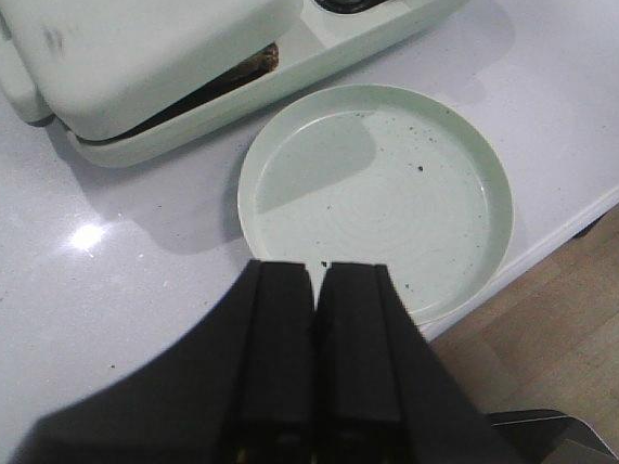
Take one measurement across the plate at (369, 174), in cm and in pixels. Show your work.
True size ≈ 18.4 cm
Opposite edges: (248, 150), (509, 239)
Size in pixels = √((509 − 248)² + (239 − 150)²) = 276 px
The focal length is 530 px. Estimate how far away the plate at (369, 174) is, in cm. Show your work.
Distance from the camera = focal length × true size ÷ size in pixels = 530 × 18.4 ÷ 276 = 35.3 cm
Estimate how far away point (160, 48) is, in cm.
29.8
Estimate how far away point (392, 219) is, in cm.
36.5
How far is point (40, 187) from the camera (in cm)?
37.5
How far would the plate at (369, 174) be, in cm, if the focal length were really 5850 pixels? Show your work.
Distance from the camera = focal length × true size ÷ size in pixels = 5850 × 18.4 ÷ 276 = 390.0 cm
